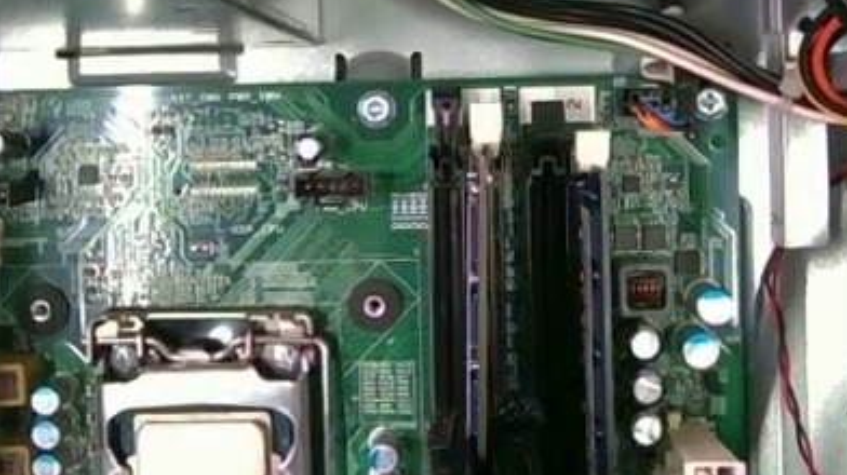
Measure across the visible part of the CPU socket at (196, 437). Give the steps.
Real span: about 4.9 cm
Endpoints: (102, 444), (326, 428)
Span in the image = sqrt((326 - 102)^2 + (444 - 428)^2) = 225 px
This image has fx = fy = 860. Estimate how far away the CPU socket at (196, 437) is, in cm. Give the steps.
Distance from the camera = focal length * real span / span in the image = 860 * 4.9 / 225 = 18.7 cm
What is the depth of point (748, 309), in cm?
19.5
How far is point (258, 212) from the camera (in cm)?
18.9
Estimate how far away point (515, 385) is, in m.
0.175
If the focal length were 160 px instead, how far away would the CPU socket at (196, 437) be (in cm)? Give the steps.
Distance from the camera = focal length * real span / span in the image = 160 * 4.9 / 225 = 3.5 cm
